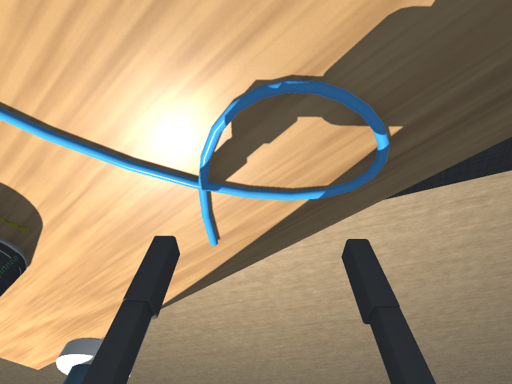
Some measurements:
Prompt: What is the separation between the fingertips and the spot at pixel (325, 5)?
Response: 11.4 centimetres.

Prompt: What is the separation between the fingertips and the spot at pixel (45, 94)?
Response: 14.0 centimetres.

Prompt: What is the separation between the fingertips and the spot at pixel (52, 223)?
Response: 16.8 centimetres.

